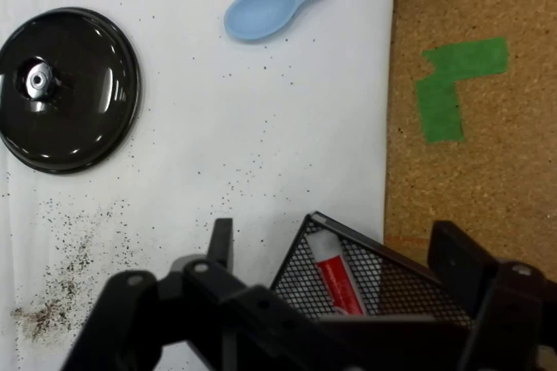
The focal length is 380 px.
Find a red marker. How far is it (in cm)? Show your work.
Pixel: (341, 283)
Edges: (323, 279), (348, 268)
Apparent size = √((348 - 323)² + (279 - 268)²) = 27 px
True size ≈ 1.6 cm
Depth = focal length · true size / apparent size = 380 · 1.6 / 27 = 22.5 cm
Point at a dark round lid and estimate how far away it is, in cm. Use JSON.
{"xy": [64, 90], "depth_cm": 26.9}
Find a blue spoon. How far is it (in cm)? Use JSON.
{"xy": [259, 18], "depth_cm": 25.0}
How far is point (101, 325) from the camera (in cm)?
9.0
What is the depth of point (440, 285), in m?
0.208
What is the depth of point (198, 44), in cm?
26.3
